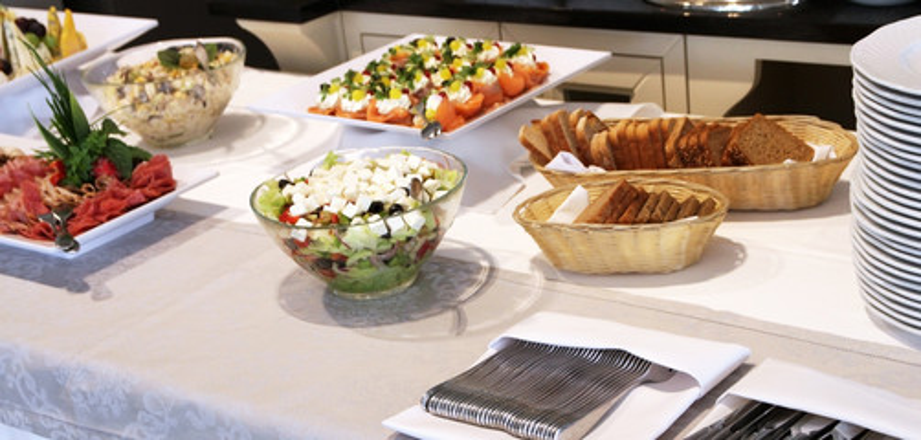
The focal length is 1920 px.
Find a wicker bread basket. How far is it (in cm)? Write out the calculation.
Position in the image: (756, 178)
Edges: (554, 186), (855, 153)
Size in pixels = sqrt((855 - 554)^2 + (186 - 153)^2) = 303 px
True size: about 34.4 cm
Depth = focal length * true size / size in pixels = 1920 * 34.4 / 303 = 218.0 cm
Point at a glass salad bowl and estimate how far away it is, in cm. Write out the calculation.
Position in the image: (364, 215)
Edges: (266, 231), (461, 197)
Size in pixels = sqrt((461 - 266)^2 + (231 - 197)^2) = 198 px
True size: about 21.6 cm
Depth = focal length * true size / size in pixels = 1920 * 21.6 / 198 = 209.5 cm
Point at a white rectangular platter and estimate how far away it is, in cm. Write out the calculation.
Position in the image: (309, 85)
Edges: (250, 107), (610, 55)
Size in pixels = sqrt((610 - 250)^2 + (107 - 55)^2) = 364 px
True size: about 49.1 cm
Depth = focal length * true size / size in pixels = 1920 * 49.1 / 364 = 259.0 cm
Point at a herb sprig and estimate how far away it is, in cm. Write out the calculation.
Position in the image: (81, 134)
Edges: (32, 50), (122, 178)
Size in pixels = sqrt((122 - 32)^2 + (178 - 50)^2) = 156 px
True size: about 19.7 cm
Depth = focal length * true size / size in pixels = 1920 * 19.7 / 156 = 242.5 cm
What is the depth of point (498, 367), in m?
1.899
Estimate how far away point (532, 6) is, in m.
3.472
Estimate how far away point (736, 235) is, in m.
2.174
